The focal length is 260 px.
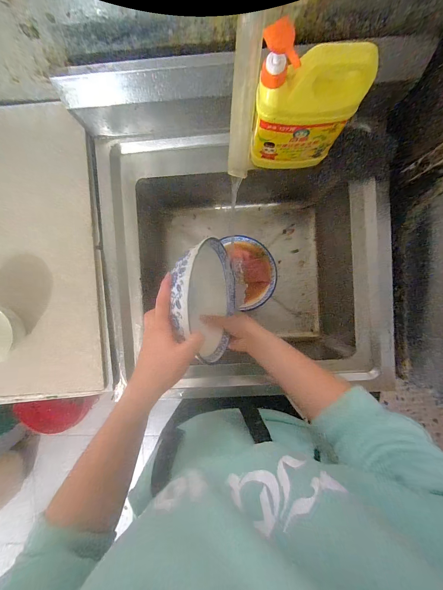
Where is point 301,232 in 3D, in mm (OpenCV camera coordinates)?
(230, -181, 735)

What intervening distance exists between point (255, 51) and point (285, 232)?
1.815ft

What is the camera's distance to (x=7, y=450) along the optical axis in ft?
4.058

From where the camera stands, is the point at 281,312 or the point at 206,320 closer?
the point at 206,320

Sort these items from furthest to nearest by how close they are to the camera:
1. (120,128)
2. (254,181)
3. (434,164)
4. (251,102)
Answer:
1. (254,181)
2. (120,128)
3. (434,164)
4. (251,102)

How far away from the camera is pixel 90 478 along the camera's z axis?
0.296 m

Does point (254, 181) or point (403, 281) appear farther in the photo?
point (254, 181)

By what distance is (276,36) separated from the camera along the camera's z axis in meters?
0.286

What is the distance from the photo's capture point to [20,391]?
531 millimetres

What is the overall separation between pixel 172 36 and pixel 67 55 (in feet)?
0.592

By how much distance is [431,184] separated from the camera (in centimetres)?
46.5

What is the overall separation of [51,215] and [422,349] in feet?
2.636

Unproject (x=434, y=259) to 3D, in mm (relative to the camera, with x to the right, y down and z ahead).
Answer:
(399, -67, 479)

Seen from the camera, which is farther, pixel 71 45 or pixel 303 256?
pixel 303 256

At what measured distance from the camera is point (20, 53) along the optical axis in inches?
16.83

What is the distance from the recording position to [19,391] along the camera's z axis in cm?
53.0

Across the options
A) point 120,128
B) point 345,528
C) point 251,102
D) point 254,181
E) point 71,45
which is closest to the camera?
point 345,528

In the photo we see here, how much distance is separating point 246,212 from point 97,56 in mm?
453

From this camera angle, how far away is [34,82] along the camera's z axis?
484mm

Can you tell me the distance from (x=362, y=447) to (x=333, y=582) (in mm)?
211

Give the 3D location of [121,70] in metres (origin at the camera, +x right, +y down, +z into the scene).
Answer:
(-0.160, -0.359, 0.409)

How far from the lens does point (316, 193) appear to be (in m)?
0.683

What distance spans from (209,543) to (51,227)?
587 millimetres
